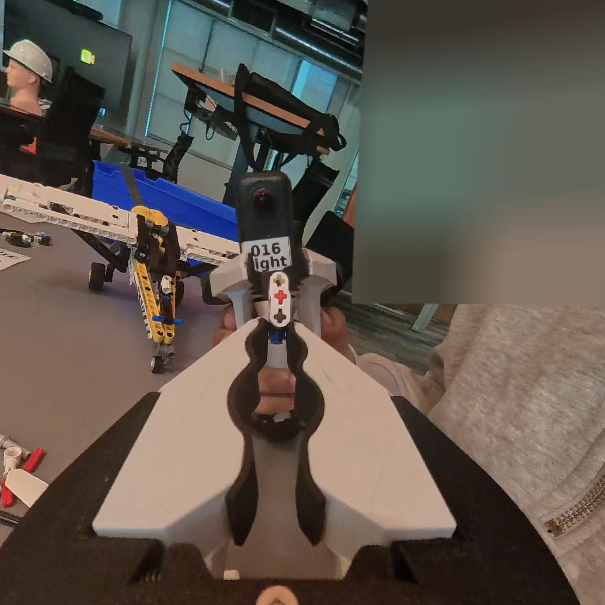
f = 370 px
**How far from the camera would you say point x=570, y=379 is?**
~0.189 m

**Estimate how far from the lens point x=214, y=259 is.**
~0.400 m

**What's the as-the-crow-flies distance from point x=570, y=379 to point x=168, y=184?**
~0.737 m

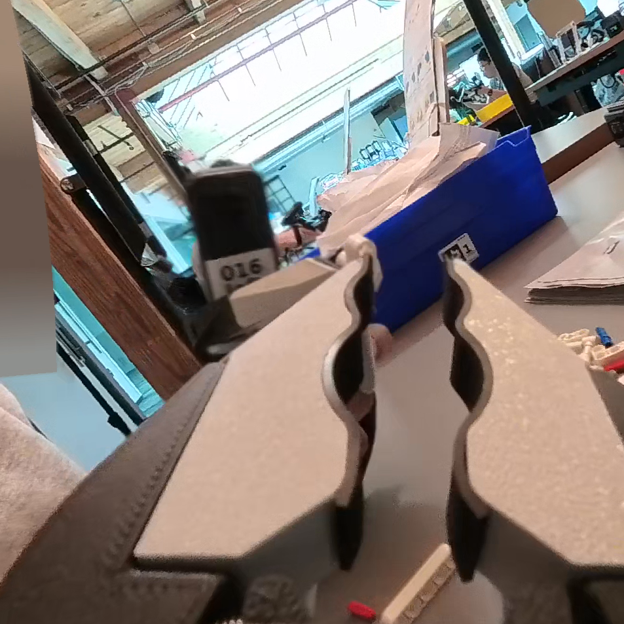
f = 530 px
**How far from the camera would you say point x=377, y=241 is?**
~0.522 m

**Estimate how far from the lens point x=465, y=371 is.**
~0.100 m

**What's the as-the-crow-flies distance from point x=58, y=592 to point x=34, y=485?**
~0.241 m

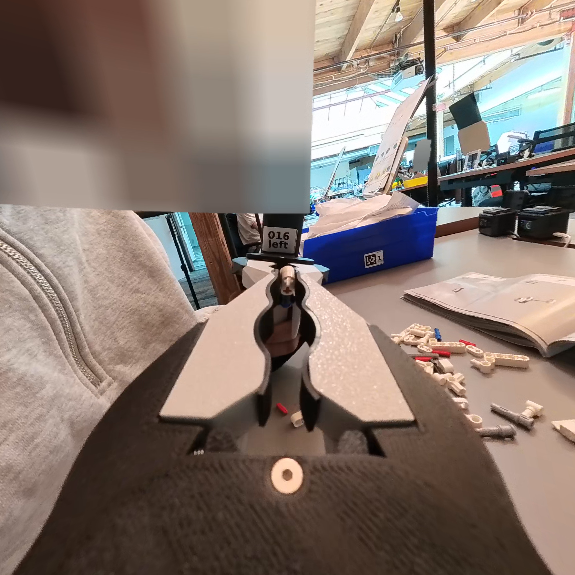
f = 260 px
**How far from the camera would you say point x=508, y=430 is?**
~0.169 m

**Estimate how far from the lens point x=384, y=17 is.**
~4.346 m

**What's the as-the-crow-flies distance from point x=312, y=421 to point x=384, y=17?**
~6.303 m

